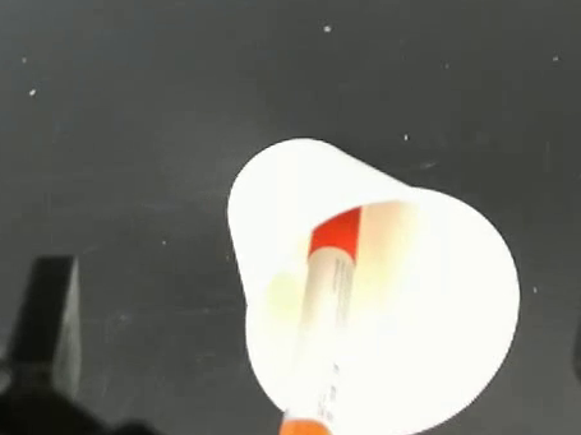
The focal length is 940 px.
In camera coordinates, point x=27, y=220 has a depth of 38 cm.
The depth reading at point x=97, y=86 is 36 cm.
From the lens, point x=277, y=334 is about 31 cm away.
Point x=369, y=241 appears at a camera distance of 37 cm.
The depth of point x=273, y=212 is 33 cm.
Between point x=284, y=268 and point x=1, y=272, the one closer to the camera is point x=284, y=268.
